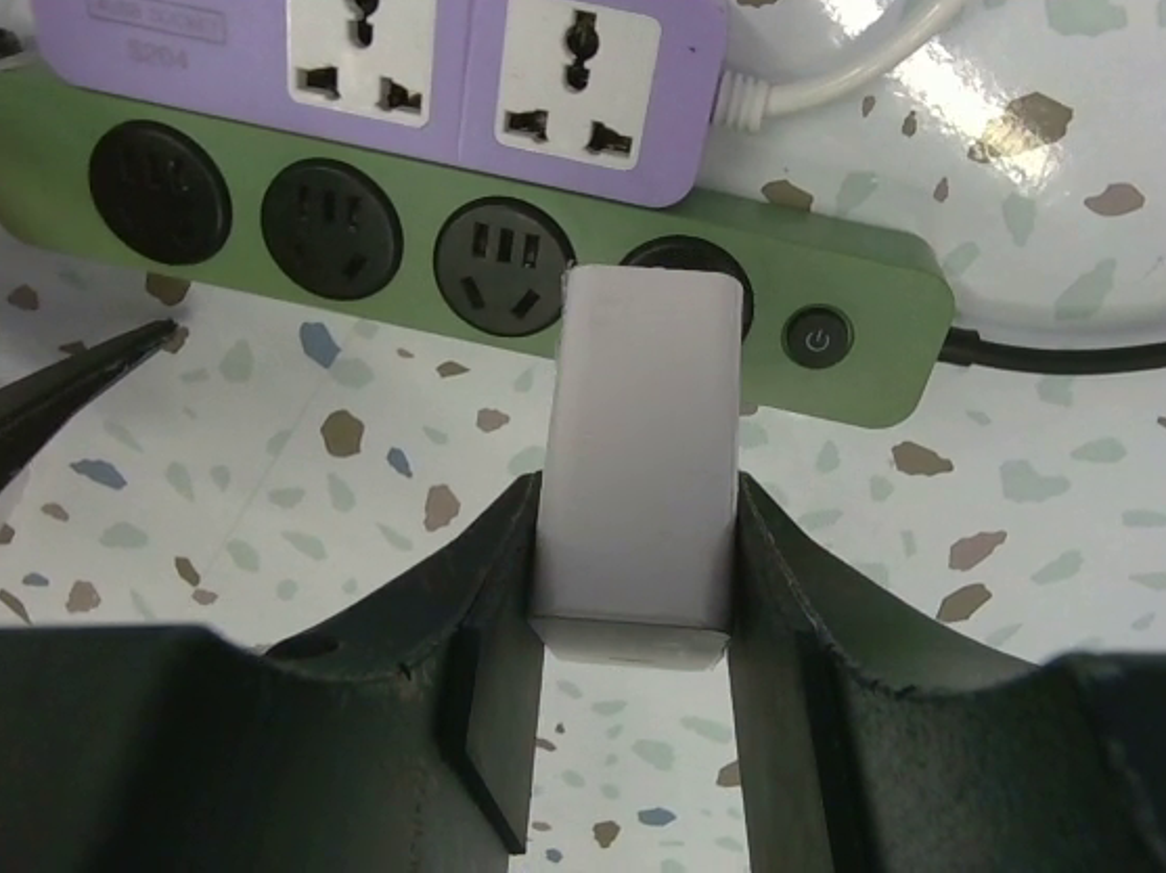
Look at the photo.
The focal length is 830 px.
Input: Figure out the length of the white plug at 633,560.
Output: approximately 66 mm
Input: How much is the width of the white plug at 633,560?
Output: approximately 29 mm
Input: Is the purple power strip at 191,36 nearer the camera than the white plug at 633,560, or is it the reverse?
Output: the white plug
